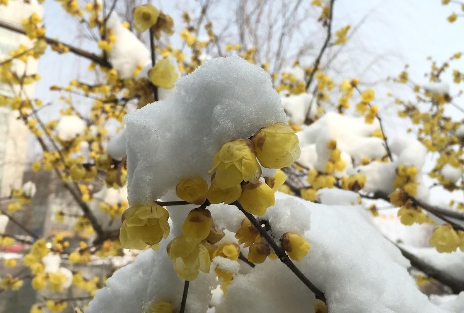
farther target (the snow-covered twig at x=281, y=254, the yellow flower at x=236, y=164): the snow-covered twig
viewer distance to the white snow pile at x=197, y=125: 155 mm
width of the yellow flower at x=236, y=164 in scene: 19 mm
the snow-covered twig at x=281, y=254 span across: 4 mm
